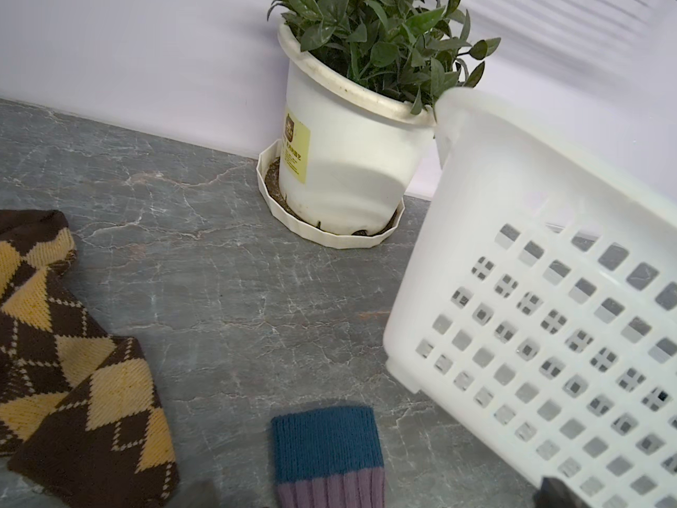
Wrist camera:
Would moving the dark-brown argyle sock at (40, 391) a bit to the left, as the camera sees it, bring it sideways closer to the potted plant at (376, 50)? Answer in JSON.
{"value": "no"}
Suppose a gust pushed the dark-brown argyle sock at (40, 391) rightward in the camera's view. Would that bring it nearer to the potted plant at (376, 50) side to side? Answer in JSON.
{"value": "yes"}
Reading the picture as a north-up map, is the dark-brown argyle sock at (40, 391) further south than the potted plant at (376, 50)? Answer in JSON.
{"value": "yes"}
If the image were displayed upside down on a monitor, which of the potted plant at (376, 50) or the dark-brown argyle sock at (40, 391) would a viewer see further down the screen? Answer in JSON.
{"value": "the potted plant"}
